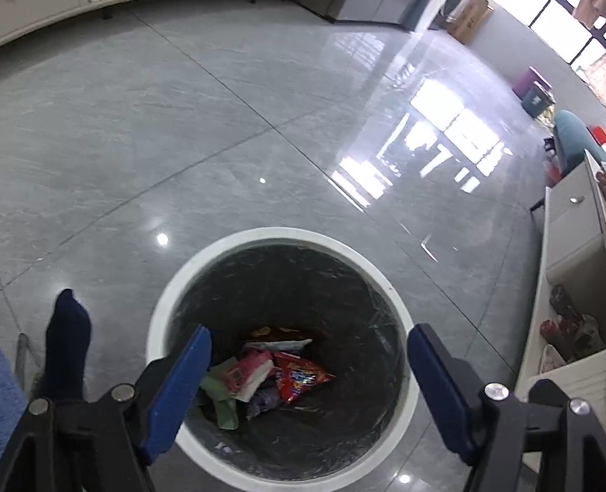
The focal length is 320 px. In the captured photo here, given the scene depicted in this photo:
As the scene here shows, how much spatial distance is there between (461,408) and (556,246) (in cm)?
108.1

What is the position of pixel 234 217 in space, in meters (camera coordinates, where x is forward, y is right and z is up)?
(0.680, -0.148, 0.062)

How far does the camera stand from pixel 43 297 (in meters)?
0.449

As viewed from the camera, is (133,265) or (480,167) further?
(480,167)

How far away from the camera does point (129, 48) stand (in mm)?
852

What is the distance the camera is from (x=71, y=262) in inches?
19.78

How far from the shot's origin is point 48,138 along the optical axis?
59.6 cm

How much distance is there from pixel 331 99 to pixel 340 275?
90.3cm

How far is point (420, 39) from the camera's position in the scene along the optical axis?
6.581 feet

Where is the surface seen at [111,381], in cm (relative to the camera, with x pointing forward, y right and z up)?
(43.7, -32.6, -23.0)

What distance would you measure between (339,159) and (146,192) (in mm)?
533

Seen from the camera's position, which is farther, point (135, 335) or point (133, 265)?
point (133, 265)

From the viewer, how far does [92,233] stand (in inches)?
21.50

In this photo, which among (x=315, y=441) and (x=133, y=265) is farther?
(x=133, y=265)

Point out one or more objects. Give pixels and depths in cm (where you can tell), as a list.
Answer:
- pink-red wrapper (249, 368): 37.5 cm
- white low cabinet (585, 308)
- round white trash bin (189, 287): 26.7 cm

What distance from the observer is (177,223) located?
2.047 ft

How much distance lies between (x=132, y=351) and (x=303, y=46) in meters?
1.314

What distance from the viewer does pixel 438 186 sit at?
39.92 inches
